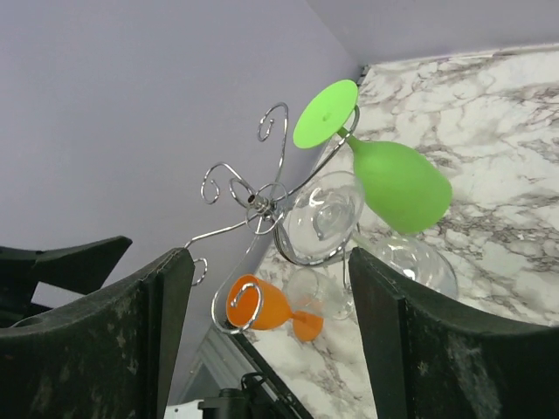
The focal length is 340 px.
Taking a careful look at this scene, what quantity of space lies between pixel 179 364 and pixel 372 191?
0.704 meters

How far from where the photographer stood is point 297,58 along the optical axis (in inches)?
30.79

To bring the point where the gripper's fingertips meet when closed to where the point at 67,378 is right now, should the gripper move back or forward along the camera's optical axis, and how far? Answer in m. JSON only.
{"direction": "back", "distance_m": 0.085}

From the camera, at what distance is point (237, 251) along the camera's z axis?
0.827m

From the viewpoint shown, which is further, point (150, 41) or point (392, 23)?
point (392, 23)

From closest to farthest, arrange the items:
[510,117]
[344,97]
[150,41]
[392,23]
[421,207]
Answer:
[344,97] < [421,207] < [510,117] < [150,41] < [392,23]

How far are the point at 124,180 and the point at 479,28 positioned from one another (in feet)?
2.280

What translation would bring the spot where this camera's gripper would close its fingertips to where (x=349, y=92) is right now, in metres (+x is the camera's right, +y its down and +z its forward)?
(0.064, -0.123, 0.146)

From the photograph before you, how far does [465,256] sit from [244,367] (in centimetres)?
48.7

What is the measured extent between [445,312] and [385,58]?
84.6 cm

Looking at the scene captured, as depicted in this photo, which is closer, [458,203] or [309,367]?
[458,203]

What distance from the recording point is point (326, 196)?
0.854ft

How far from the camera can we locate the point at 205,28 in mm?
653

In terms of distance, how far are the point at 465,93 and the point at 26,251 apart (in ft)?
2.271

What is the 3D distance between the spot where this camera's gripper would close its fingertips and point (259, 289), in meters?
0.397

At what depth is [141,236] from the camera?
0.688 meters

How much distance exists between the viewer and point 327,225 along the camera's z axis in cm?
24.6

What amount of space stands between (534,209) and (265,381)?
0.543 m

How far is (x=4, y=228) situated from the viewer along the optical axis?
1.822 feet

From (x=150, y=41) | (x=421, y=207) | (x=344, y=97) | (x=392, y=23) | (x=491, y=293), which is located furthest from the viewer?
(x=392, y=23)

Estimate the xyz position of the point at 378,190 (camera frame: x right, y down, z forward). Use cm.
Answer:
(9.6, -2.1, 34.1)

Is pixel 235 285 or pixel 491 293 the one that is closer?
pixel 491 293

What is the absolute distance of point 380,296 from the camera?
0.331 feet

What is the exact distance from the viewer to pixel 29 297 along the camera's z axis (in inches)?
11.87

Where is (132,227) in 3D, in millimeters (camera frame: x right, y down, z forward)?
(-295, 30, 672)

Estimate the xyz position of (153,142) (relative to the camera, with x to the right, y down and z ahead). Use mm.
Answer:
(-247, -133, 653)

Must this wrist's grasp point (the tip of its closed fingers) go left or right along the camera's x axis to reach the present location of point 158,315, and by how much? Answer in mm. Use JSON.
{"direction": "left", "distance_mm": 34}
